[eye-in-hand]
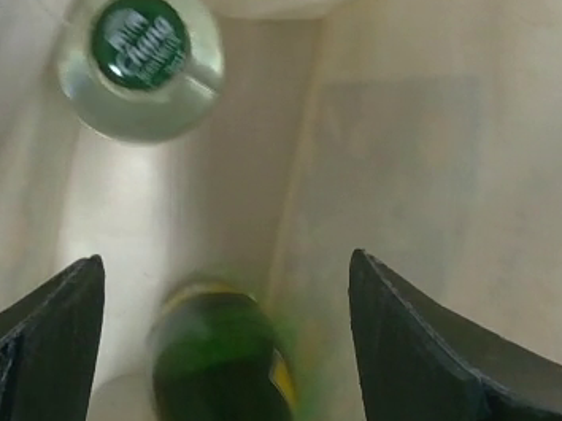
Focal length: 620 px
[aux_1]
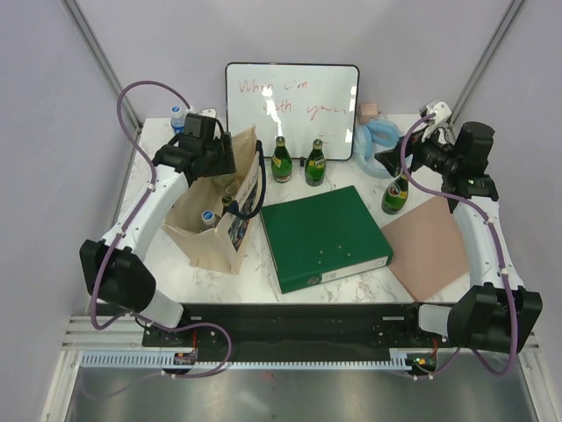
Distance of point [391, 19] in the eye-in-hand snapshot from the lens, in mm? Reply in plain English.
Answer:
The estimated depth of point [391, 19] in the eye-in-hand snapshot from the camera is 259 mm.
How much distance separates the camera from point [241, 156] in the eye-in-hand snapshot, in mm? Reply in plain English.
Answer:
From the look of it, point [241, 156] in the eye-in-hand snapshot is 347 mm from the camera.
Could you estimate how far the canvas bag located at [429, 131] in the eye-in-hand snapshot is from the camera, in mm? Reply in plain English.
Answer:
From where the picture was taken, the canvas bag located at [429, 131] in the eye-in-hand snapshot is about 237 mm away.
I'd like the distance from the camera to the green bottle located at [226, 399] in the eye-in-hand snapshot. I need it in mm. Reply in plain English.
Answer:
The z-distance from the camera to the green bottle located at [226, 399] in the eye-in-hand snapshot is 235 mm.
